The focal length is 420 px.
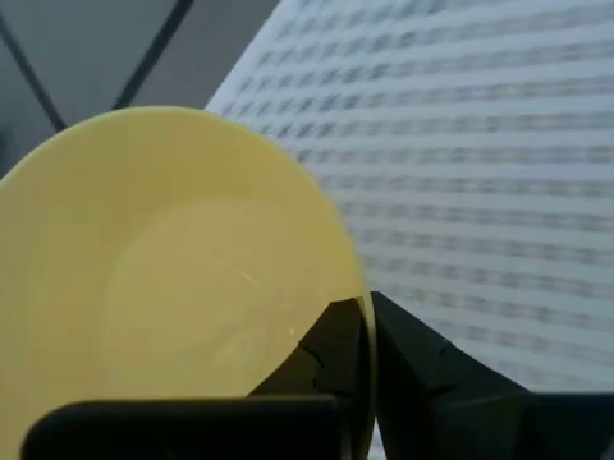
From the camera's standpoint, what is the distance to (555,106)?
0.437 feet

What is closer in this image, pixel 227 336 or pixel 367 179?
pixel 227 336

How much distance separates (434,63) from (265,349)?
118 mm

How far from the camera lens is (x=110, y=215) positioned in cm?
13.7

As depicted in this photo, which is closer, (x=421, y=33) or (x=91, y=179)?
(x=91, y=179)

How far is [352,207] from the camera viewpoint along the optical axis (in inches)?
6.74

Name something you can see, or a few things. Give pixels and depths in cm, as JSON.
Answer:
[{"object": "plain yellow mini bowl", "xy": [149, 274], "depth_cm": 14.2}]

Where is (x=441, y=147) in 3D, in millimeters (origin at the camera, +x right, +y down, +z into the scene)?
(50, -30, 152)

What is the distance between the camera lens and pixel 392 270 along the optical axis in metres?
0.165

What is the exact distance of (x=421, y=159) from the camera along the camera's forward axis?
0.512ft

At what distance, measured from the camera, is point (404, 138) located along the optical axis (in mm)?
159

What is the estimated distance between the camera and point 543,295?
0.139 meters

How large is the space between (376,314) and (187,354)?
7.7 cm

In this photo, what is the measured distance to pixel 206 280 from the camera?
0.138 meters

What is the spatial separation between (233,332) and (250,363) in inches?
0.44

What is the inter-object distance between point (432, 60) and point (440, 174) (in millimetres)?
42

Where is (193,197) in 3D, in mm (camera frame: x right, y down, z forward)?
(-36, -10, 135)

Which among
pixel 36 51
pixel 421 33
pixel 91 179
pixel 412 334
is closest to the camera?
pixel 412 334
